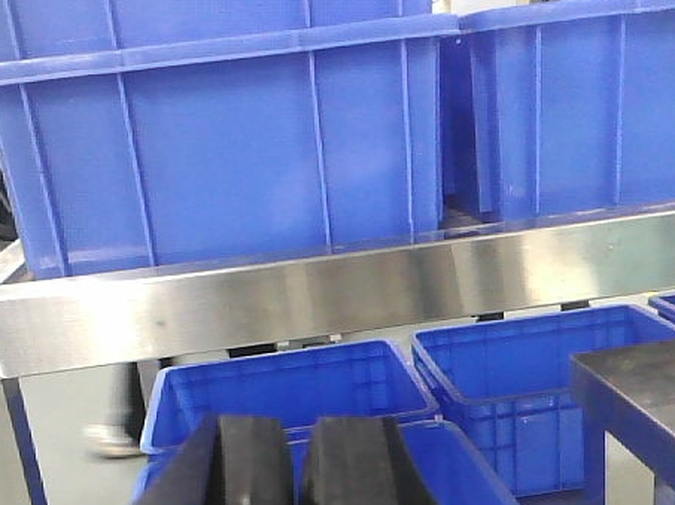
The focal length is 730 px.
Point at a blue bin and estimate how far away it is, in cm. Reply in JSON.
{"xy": [276, 142], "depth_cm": 54.5}
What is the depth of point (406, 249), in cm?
52.2
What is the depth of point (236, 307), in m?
0.523
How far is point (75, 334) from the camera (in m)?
0.518
